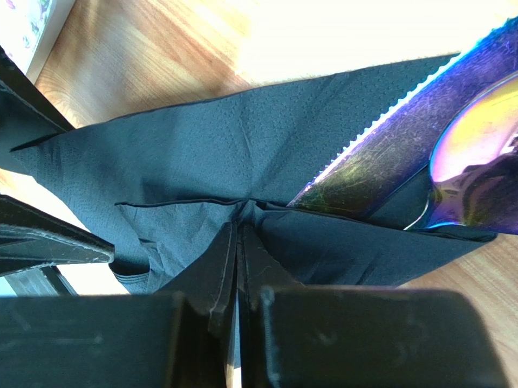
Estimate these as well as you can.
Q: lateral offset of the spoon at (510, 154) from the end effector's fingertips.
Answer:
7 cm to the right
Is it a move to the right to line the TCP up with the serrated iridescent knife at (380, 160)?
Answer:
yes
